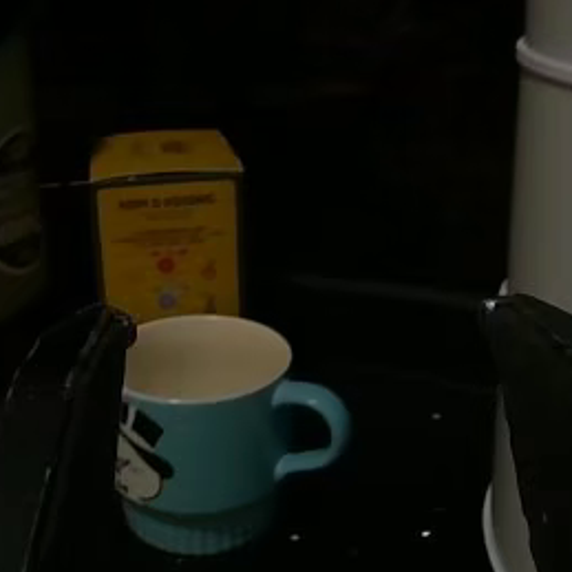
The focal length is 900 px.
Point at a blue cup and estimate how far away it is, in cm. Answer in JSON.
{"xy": [204, 456], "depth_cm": 36.8}
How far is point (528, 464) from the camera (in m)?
0.096
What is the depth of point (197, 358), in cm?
41.9
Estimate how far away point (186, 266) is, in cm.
45.2
